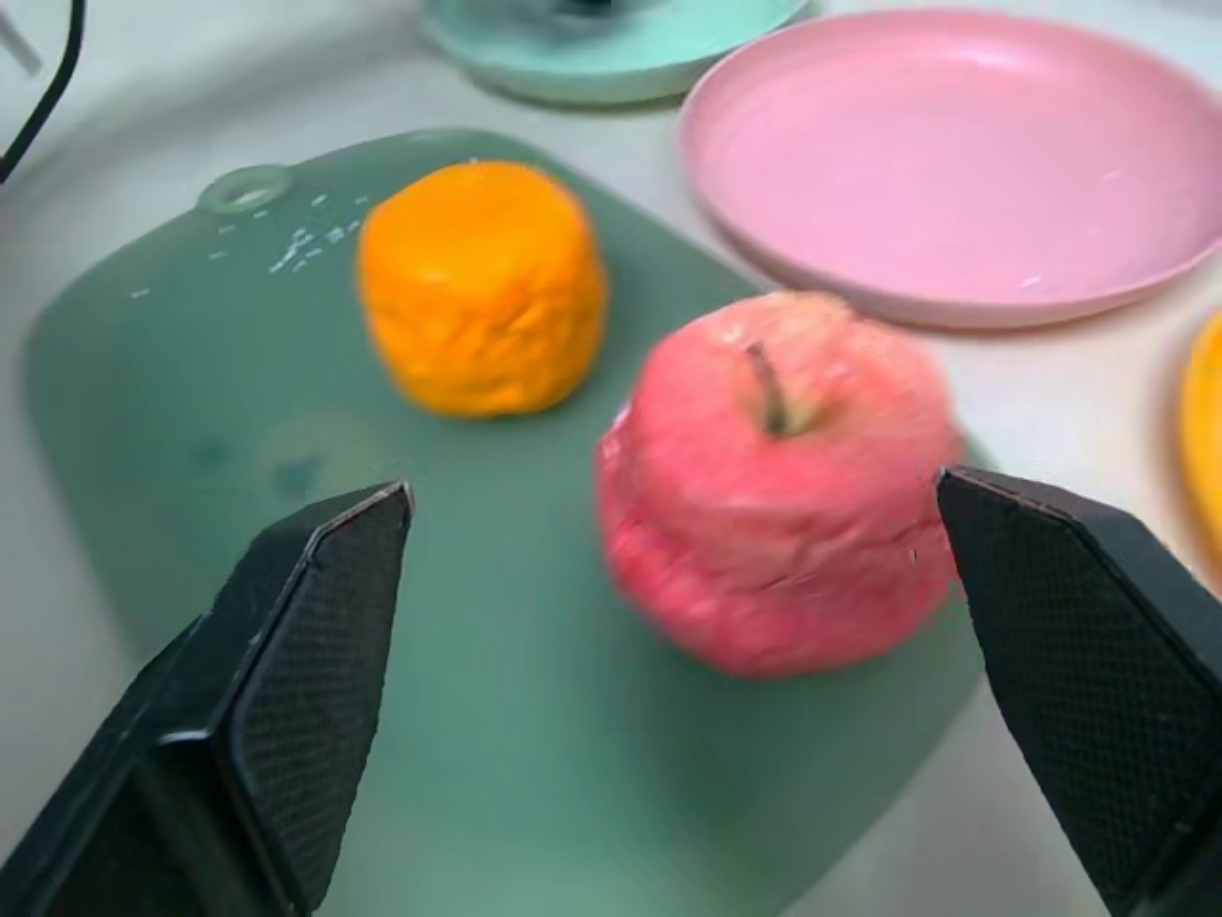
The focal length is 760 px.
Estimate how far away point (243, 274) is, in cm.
28.1
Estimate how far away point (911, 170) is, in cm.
29.5
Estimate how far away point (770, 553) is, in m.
0.134
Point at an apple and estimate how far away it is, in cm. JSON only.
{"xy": [783, 478], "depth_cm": 12.9}
